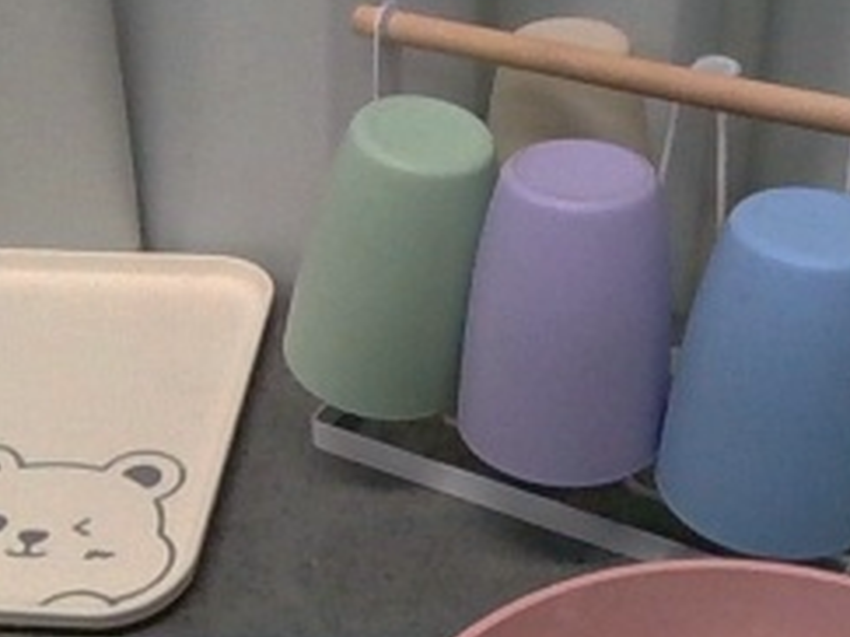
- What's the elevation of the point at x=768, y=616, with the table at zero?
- 8.7 cm
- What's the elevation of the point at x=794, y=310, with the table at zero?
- 14.3 cm
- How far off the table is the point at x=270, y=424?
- 0.0 cm
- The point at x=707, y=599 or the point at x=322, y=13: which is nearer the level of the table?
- the point at x=707, y=599
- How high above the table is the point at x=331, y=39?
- 14.3 cm
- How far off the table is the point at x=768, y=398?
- 11.2 cm
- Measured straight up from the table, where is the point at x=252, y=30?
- 14.2 cm
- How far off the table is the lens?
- 35.2 cm
